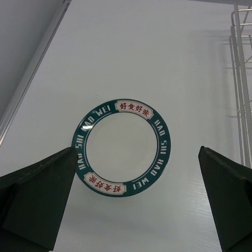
**how far is the raised metal rail seen at (24,94) off the gripper centerline, left or right? (in cm) A rough figure will do. Answer in JSON. Use signs: + is right.**
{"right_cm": -26}

**Would you need to slide right to line up with the small teal-rimmed plate seen at (121,149)? Answer in JSON.**
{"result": false}

**If the hand keeps moving straight where it points, how far until the fingertips are level with the small teal-rimmed plate seen at (121,149)? (in cm) A rough figure will do. Answer in JSON.**
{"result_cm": 13}

**Camera distance of the raised metal rail seen at (24,94)? (in cm) A rough figure will do. Answer in JSON.**
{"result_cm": 45}

